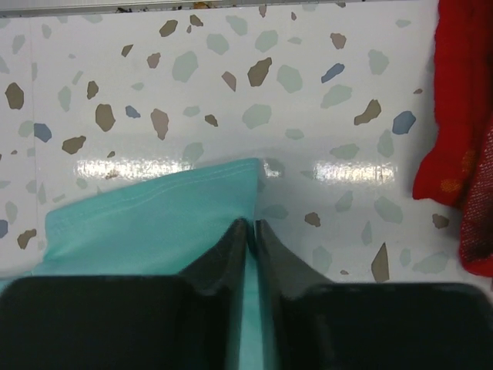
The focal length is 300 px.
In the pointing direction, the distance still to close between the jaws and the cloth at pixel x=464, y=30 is 95 mm.
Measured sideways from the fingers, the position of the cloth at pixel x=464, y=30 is 121 mm to the right.
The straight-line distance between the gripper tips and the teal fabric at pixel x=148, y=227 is 88 mm.
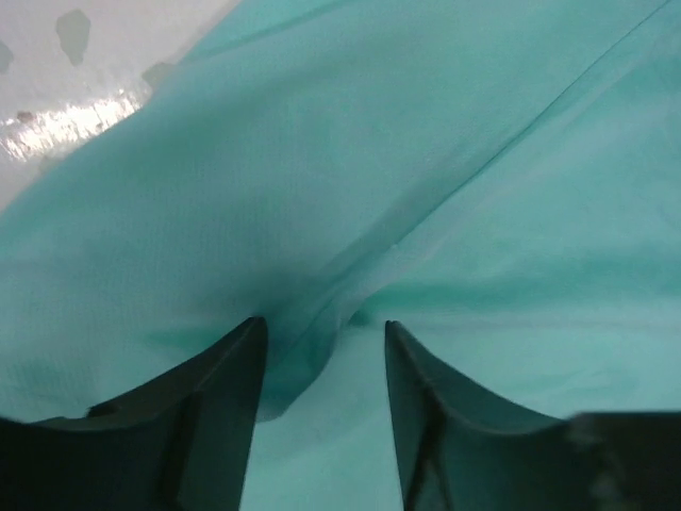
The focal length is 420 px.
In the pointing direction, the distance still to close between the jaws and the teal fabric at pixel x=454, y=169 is 57 mm.
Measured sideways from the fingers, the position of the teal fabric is 52 mm to the right.
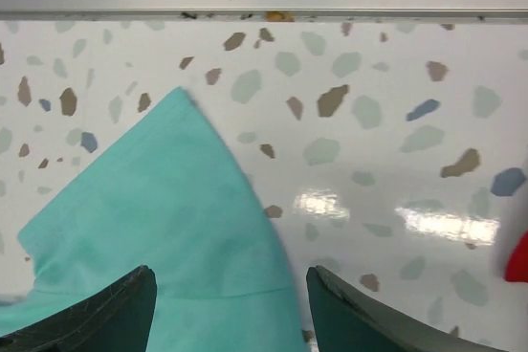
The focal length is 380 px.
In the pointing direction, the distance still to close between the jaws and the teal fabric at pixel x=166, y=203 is 84 mm.
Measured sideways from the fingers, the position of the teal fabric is 41 mm to the left.
